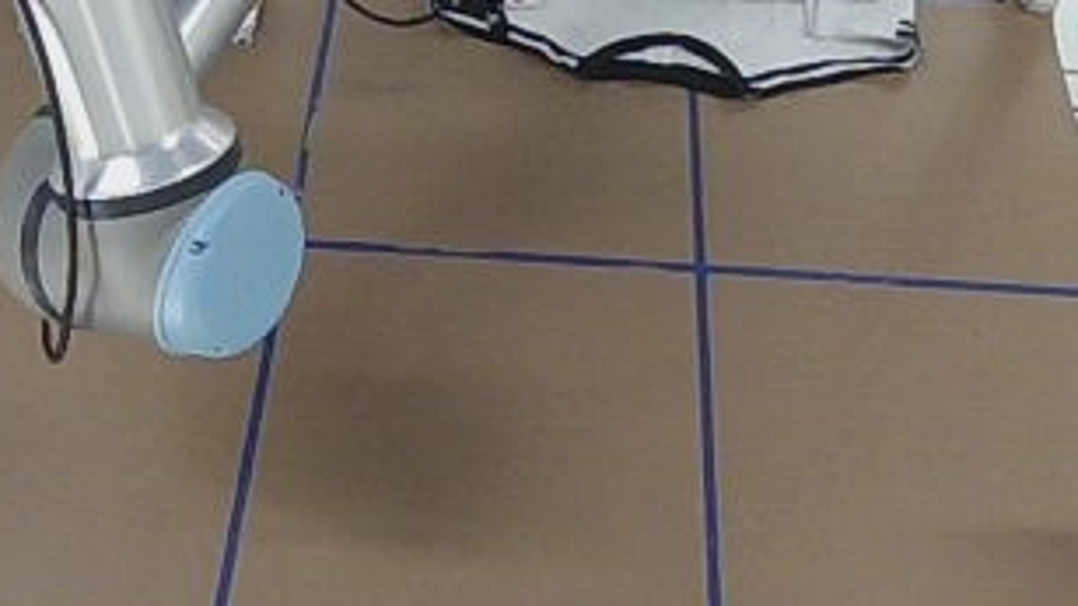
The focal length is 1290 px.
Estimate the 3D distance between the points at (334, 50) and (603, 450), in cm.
55.0
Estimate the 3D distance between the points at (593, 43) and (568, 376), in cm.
41.3
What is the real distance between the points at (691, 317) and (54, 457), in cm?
58.5
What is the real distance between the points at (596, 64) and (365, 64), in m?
0.247
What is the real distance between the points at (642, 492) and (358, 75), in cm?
55.6
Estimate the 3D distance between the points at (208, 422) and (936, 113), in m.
0.808
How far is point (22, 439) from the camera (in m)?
1.130
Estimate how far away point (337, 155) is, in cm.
131.3
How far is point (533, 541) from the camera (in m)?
1.075
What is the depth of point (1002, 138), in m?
1.334
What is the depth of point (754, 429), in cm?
113.6
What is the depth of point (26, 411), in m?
1.147
